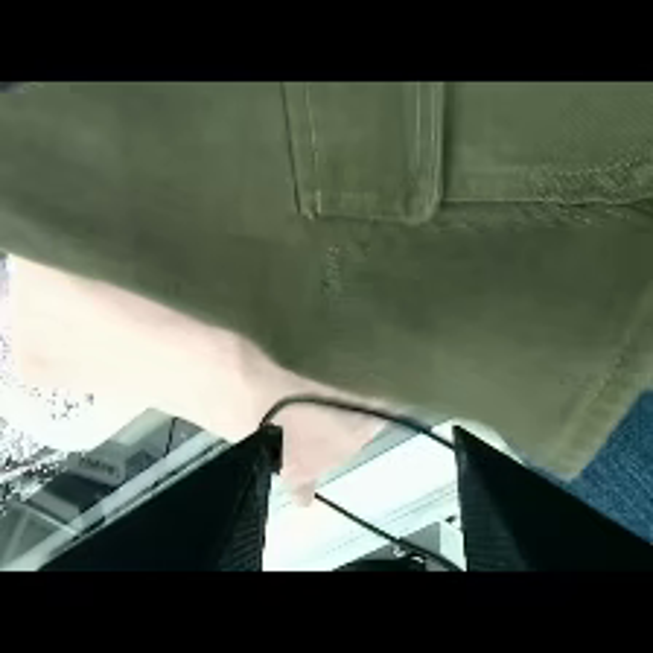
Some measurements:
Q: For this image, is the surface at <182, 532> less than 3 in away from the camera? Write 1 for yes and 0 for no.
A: 0
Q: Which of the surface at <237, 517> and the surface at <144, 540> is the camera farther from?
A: I think the surface at <237, 517>.
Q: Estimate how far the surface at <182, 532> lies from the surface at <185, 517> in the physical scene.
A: The distance is about 0.2 in.
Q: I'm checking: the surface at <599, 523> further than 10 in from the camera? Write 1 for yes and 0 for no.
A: 0
